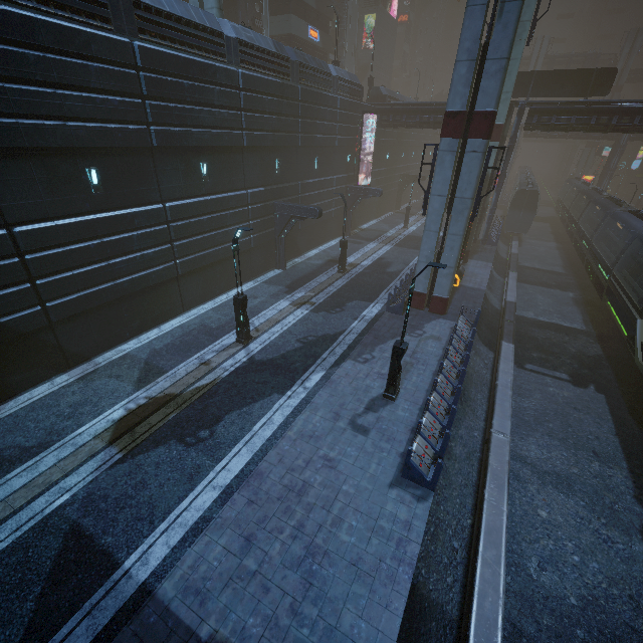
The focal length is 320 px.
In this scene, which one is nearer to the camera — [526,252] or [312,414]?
[312,414]

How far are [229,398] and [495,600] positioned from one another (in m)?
9.81

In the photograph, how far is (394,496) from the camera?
9.28 metres

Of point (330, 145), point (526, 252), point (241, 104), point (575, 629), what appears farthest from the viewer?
point (526, 252)

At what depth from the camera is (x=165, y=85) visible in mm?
13859

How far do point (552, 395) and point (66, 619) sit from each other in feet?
59.9

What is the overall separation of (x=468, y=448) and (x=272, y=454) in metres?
7.20

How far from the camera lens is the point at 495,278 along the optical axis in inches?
1053

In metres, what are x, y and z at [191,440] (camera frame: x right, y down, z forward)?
(-4.34, 3.98, 10.73)

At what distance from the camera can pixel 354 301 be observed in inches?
800

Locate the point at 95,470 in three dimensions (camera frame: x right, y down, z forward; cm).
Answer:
(-679, 449, 967)

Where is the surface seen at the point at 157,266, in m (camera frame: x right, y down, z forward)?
(-8.13, -2.71, 15.91)

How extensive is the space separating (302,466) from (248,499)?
1834 mm

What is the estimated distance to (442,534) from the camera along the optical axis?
9094 millimetres

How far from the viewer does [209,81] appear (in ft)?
51.6

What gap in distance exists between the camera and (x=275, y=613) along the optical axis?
22.7ft

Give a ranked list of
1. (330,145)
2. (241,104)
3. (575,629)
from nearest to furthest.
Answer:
(575,629) → (241,104) → (330,145)

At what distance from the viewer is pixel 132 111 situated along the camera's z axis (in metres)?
13.0

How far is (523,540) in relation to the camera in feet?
30.9

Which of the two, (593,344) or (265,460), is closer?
(265,460)

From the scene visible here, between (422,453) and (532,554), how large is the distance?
388 centimetres

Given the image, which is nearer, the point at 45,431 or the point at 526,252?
the point at 45,431

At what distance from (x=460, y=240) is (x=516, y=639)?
1520cm
